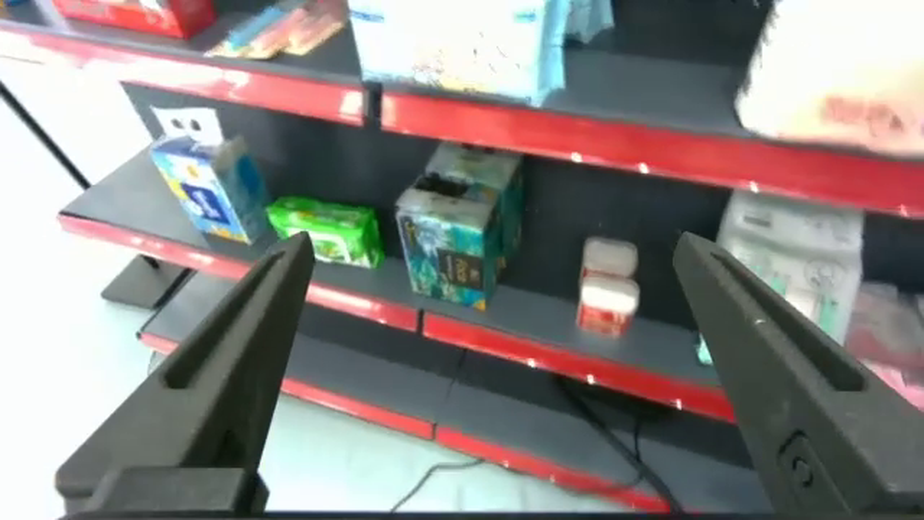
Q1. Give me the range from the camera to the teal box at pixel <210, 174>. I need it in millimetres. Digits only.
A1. 773

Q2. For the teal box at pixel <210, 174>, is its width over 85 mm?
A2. Yes.

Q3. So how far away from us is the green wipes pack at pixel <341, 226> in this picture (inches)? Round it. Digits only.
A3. 31

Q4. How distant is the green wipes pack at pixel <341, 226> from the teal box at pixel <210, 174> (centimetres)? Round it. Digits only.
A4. 23

